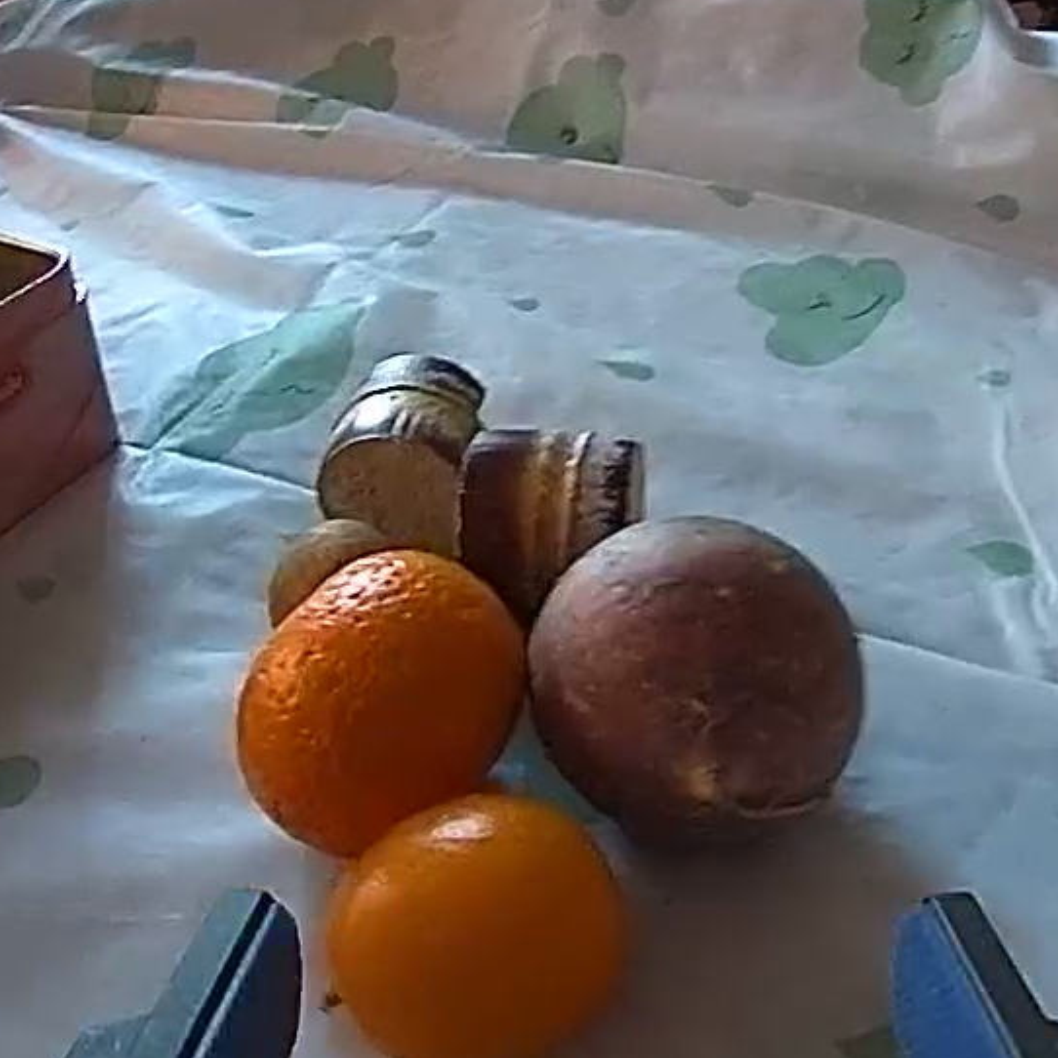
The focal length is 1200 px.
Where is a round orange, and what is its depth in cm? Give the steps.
Pixel: (385, 699)
Edges: (268, 815), (492, 591)
Size in pixels = sqrt((492 - 268)^2 + (815 - 591)^2) = 317 px
Actual size ≈ 4.5 cm
Depth = focal length * actual size / size in pixels = 1200 * 4.5 / 317 = 17.0 cm
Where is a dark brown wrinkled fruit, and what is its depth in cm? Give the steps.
Pixel: (699, 690)
Edges: (529, 680), (861, 680)
Size in pixels = 861 - 529 = 332 px
Actual size ≈ 4.6 cm
Depth = focal length * actual size / size in pixels = 1200 * 4.6 / 332 = 16.6 cm
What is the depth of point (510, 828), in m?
0.148
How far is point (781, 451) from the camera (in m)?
0.261
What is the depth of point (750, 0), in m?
0.383
